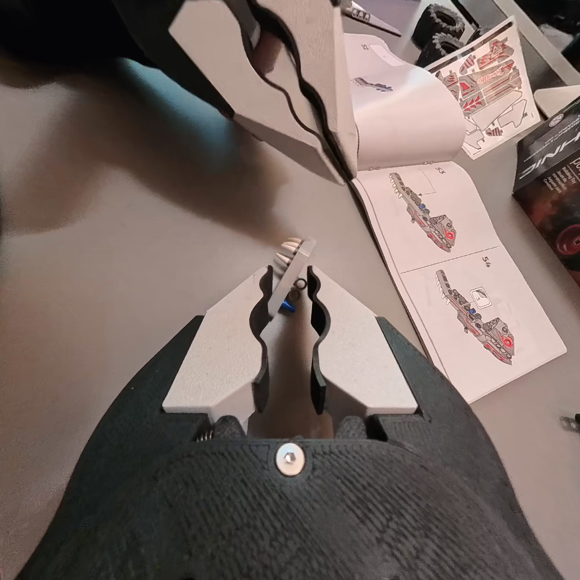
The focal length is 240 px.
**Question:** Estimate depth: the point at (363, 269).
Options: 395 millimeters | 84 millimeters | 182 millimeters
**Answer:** 182 millimeters

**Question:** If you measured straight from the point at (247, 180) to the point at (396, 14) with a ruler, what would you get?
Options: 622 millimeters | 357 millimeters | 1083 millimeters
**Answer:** 357 millimeters

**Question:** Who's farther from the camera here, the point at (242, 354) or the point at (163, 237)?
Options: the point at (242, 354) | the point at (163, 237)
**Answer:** the point at (163, 237)

